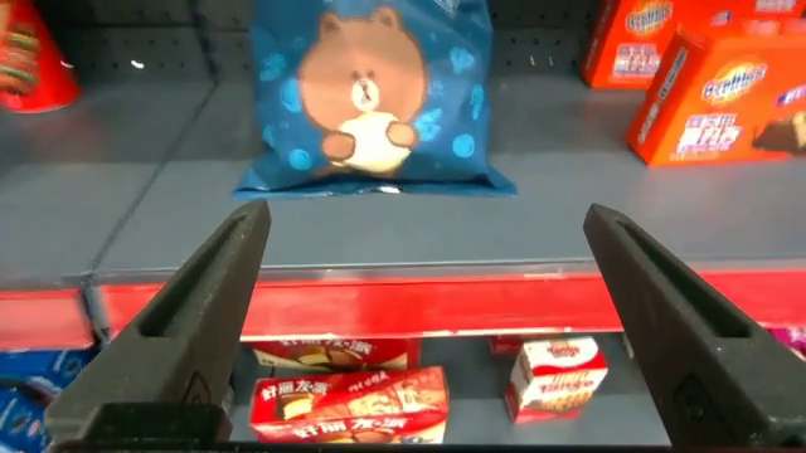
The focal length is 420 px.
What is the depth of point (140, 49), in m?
0.442
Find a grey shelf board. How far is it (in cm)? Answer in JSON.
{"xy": [720, 212], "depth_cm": 30.9}
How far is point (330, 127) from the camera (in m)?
0.279
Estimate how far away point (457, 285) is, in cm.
26.6
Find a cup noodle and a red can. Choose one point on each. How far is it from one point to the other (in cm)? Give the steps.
Cup noodle: at (561, 365), depth ≈ 52.9 cm
Red can: at (38, 82), depth ≈ 40.2 cm
Gap across the image ≈ 64.2 cm
Depth gap = 52.9 - 40.2 = 12.7 cm
Total distance = sqrt(gap across the image^2 + depth gap^2) = sqrt(64.2^2 + 12.7^2) = 65.4 cm
